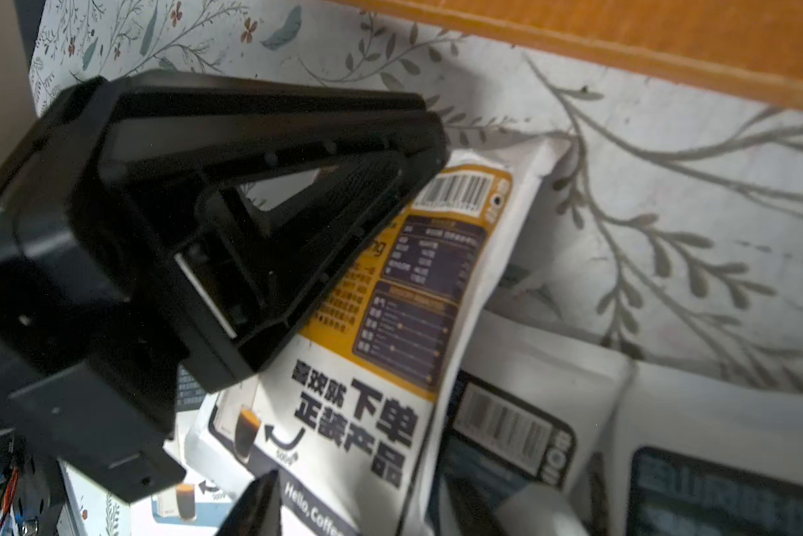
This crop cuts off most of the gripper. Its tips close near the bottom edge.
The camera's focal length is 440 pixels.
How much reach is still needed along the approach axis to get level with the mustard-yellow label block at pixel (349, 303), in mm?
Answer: approx. 40 mm
